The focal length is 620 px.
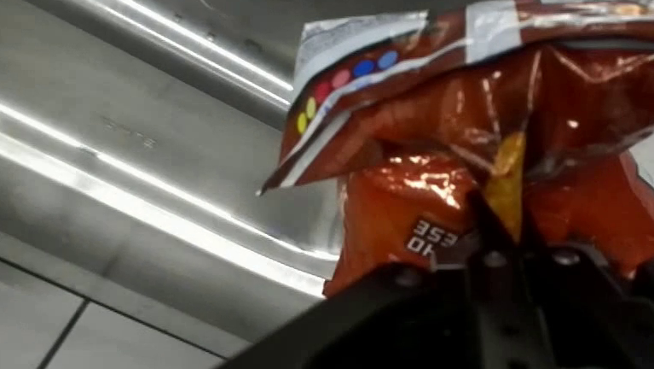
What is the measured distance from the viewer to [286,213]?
15.32 inches

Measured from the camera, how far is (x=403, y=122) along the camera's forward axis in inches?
5.35

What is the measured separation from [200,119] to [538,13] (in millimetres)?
325

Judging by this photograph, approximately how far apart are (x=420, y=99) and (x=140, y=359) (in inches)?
15.46

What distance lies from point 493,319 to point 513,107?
5.0 cm

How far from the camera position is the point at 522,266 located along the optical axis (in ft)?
0.387

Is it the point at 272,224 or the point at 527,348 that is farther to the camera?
the point at 272,224

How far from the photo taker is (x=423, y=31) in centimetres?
14.0

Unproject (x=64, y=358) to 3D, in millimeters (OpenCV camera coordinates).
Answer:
(-180, 119, 452)

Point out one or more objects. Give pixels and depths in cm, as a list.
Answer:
- crinkled snack pack (419, 121): 13.5 cm
- steel sink (70, 61): 41.5 cm

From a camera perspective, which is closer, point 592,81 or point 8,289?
point 592,81

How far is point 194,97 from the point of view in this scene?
1.435 feet

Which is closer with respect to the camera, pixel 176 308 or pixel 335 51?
pixel 335 51

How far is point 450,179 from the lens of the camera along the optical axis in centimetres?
14.2

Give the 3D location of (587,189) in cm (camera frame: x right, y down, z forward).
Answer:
(6.2, 0.1, 14.3)

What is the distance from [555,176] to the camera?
0.141 meters

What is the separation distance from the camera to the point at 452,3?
39.5 centimetres

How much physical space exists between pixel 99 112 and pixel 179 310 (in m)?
0.146
